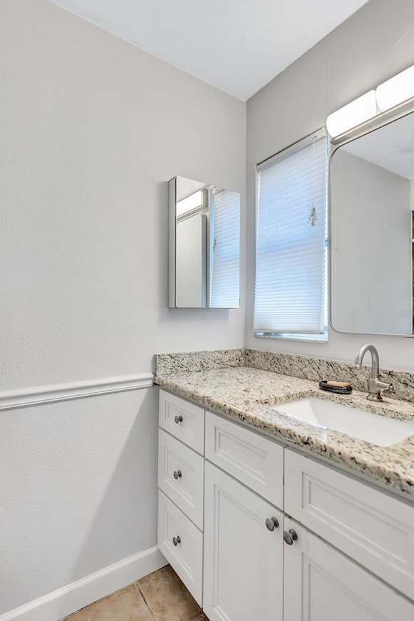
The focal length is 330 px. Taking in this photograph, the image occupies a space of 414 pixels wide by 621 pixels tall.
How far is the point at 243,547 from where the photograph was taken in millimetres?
1028

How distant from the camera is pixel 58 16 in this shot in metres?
1.33

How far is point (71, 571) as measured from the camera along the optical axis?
53.0 inches

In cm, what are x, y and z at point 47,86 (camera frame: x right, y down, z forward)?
(-63, -88, 130)

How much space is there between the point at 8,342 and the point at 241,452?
0.93m

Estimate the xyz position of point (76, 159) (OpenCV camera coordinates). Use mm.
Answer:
(-541, -625, 1364)

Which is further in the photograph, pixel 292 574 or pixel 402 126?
pixel 402 126

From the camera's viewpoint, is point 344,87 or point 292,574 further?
point 344,87

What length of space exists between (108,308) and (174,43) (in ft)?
4.09

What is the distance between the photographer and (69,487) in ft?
4.42

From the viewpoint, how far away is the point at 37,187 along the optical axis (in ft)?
4.20

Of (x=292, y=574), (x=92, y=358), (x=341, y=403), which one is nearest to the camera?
(x=292, y=574)

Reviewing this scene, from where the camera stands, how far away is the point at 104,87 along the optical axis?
143 cm

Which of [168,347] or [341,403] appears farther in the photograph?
[168,347]

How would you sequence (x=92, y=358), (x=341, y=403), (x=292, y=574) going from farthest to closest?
(x=92, y=358)
(x=341, y=403)
(x=292, y=574)

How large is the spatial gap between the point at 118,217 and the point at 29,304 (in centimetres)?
53

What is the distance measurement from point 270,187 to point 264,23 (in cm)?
68

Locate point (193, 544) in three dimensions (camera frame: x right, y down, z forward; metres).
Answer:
(-0.05, 0.92, 1.28)

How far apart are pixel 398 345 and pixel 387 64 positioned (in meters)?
1.07

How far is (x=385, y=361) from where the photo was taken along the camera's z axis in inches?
48.7

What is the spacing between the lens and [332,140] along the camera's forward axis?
1409 mm

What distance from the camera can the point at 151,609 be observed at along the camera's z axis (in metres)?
1.34

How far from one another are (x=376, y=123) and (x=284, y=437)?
1219mm
